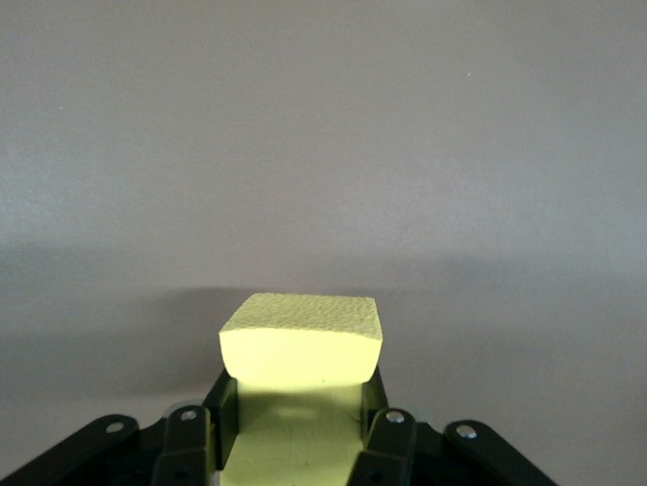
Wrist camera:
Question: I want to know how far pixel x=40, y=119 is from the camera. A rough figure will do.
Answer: About 25 centimeters

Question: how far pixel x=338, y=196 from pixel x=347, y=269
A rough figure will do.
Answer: About 5 centimeters

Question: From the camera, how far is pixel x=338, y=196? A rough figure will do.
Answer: About 29 centimeters

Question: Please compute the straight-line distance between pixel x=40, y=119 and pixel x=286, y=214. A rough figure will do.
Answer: About 17 centimeters

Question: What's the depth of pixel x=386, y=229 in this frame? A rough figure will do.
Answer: About 30 centimeters

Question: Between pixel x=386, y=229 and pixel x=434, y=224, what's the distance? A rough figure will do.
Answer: About 4 centimeters

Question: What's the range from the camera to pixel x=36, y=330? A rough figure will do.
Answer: About 25 centimeters

